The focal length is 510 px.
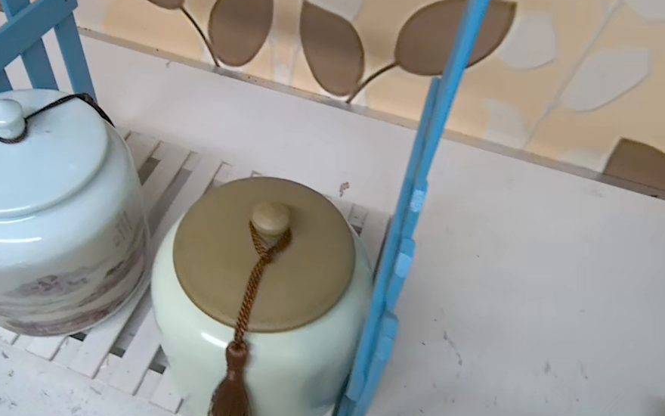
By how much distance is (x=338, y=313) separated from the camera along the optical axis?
0.261 m

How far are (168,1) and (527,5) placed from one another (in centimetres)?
35.3

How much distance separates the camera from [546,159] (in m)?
0.573

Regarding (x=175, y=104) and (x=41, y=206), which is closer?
(x=41, y=206)

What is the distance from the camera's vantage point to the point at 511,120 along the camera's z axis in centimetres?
55.3

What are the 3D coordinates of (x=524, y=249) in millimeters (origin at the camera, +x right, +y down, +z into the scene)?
(166, 36, 471)

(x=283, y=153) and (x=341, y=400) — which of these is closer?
(x=341, y=400)

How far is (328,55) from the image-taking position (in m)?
0.544

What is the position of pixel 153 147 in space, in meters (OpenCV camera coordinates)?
(-0.174, -0.054, 0.481)

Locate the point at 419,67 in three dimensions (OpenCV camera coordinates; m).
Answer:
(0.083, -0.128, 0.534)

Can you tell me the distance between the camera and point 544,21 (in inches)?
19.21

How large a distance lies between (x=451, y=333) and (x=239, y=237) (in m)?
0.212

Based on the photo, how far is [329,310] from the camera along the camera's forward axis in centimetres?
25.6

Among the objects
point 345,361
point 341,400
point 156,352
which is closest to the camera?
point 345,361

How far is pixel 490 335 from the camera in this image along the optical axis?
1.338ft

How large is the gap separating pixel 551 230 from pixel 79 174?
1.318 feet

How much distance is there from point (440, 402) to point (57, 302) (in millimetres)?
265

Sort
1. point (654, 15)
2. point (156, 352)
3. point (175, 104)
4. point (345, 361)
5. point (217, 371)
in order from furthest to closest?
point (175, 104), point (654, 15), point (156, 352), point (345, 361), point (217, 371)

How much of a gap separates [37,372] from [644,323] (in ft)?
1.542

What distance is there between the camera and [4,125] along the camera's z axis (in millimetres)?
261

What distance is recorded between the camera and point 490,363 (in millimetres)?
391

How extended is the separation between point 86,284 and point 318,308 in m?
0.148
